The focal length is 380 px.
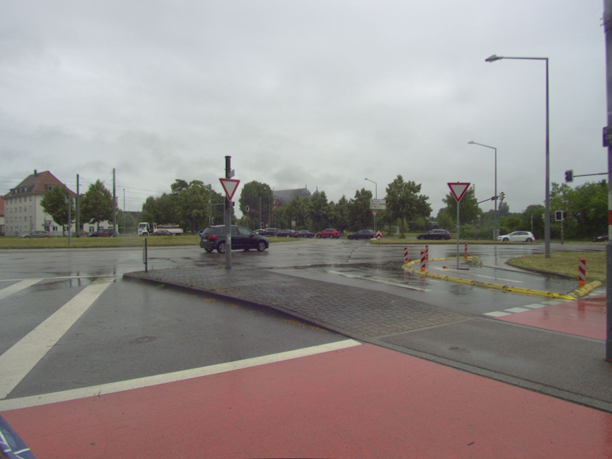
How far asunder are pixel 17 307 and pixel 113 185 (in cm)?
4416

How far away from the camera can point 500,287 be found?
937cm

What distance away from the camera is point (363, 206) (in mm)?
71084

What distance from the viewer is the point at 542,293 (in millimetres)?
8546

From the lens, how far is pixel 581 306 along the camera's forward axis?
9.67 m

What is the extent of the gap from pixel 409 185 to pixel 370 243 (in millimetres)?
23524

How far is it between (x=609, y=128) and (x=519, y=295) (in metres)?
5.77

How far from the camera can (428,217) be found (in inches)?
2513

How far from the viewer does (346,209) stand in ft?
231

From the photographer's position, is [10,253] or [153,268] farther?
[10,253]

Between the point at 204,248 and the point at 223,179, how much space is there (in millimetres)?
9056

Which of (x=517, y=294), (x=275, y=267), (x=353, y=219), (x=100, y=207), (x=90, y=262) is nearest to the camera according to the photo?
(x=517, y=294)

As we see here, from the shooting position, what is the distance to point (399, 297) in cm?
1561

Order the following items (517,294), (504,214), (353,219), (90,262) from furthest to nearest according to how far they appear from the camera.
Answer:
(353,219)
(504,214)
(90,262)
(517,294)

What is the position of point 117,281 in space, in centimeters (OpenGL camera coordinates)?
(-557, -150, -1109)

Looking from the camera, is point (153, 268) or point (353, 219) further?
point (353, 219)

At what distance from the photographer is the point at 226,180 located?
12.4 m

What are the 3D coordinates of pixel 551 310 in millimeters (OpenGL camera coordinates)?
(6230, -2001, -9913)

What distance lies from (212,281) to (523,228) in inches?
2382

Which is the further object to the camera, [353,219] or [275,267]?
[353,219]

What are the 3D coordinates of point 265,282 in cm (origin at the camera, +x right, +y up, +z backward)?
(-97, -124, -912)

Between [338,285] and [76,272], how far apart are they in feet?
33.0

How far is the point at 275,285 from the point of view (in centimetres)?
868
